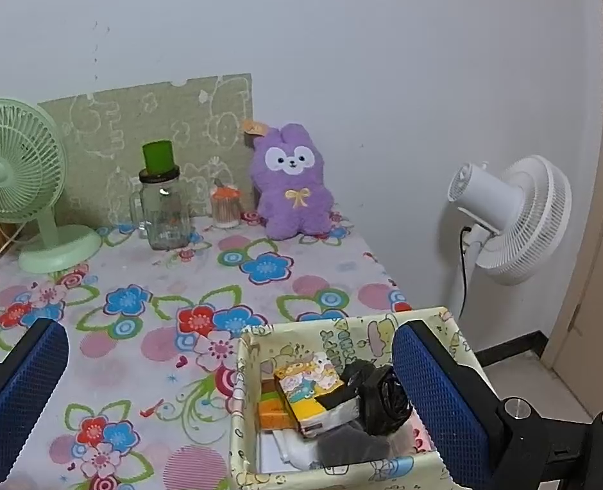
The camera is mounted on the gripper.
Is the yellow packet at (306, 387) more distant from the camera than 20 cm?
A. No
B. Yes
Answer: B. Yes
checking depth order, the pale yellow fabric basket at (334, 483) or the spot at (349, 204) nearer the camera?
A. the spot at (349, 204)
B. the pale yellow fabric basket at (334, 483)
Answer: B. the pale yellow fabric basket at (334, 483)
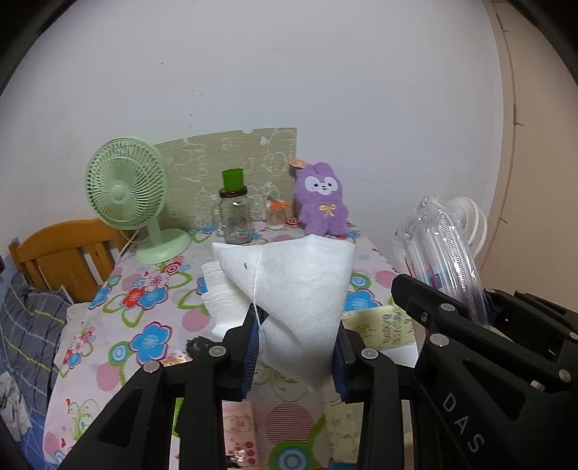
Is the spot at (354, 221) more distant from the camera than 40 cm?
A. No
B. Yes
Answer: B. Yes
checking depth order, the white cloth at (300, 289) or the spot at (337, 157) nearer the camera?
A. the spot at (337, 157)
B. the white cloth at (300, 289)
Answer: B. the white cloth at (300, 289)
